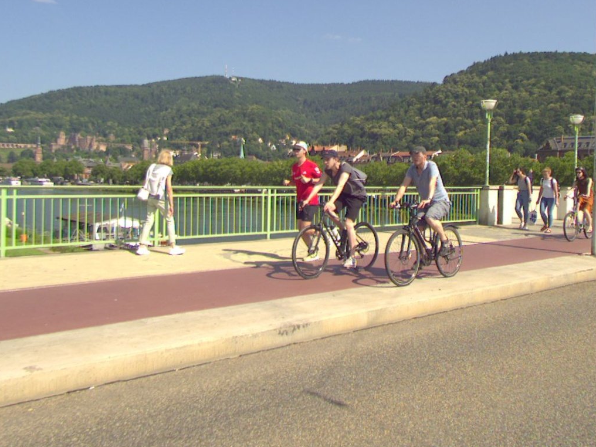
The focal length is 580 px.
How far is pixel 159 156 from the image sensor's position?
9.48 metres

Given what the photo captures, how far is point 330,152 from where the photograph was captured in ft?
25.9

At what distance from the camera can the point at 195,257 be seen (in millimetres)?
9237

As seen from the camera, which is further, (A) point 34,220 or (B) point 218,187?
(B) point 218,187

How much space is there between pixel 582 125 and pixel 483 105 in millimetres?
5391

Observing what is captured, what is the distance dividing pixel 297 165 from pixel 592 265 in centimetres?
509

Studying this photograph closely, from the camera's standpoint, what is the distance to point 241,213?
11.5 metres

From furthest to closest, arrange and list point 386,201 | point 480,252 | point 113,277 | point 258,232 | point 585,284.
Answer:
point 386,201 → point 258,232 → point 480,252 → point 585,284 → point 113,277

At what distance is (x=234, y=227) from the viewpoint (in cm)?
1134

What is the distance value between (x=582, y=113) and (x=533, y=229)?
668cm

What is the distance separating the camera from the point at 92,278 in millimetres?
7399

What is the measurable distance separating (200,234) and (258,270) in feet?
9.77

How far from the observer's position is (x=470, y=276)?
8.18 meters

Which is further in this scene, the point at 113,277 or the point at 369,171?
the point at 369,171

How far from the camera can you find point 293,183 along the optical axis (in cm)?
938

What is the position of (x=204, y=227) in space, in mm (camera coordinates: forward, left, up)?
(10903, 1739, -61)

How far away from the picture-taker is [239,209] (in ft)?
37.2

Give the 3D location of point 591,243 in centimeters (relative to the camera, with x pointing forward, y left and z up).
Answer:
(1251, -632, -40)

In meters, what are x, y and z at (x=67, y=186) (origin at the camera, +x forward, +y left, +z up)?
(9.32, 3.67, 0.57)

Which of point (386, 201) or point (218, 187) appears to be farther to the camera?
point (386, 201)

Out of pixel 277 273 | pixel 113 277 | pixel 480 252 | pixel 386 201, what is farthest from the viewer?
pixel 386 201

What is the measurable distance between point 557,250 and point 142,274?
7.89 meters

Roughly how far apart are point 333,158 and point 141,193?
3.34 metres
